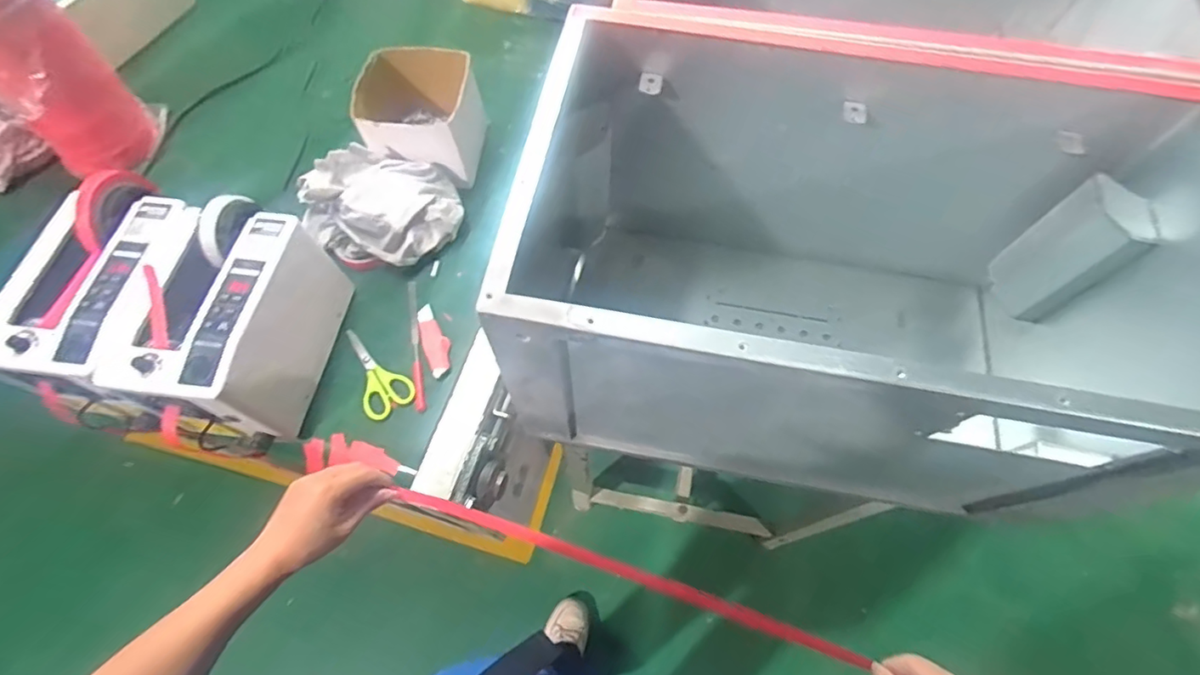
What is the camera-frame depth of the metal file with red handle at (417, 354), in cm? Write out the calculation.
Edges: (410, 280), (420, 412)
Actual span across the view ≈ 16.2 cm
Apparent span = √((420 − 410)² + (412 − 280)²) = 132 px
Focal length ≈ 560 px
Distance = focal length × actual span / apparent span = 560 × 16.2 / 132 = 68.7 cm
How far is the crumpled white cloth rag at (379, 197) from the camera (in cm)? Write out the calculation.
Edges: (299, 201), (462, 201)
Actual span across the view ≈ 21.1 cm
Apparent span = 462 − 299 = 163 px
Distance = focal length × actual span / apparent span = 560 × 21.1 / 163 = 72.5 cm
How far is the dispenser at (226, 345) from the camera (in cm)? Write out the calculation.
Edges: (127, 281), (333, 347)
Actual span across the view ≈ 24.1 cm
Apparent span = √((333 − 127)² + (347 − 281)²) = 216 px
Distance = focal length × actual span / apparent span = 560 × 24.1 / 216 = 62.5 cm
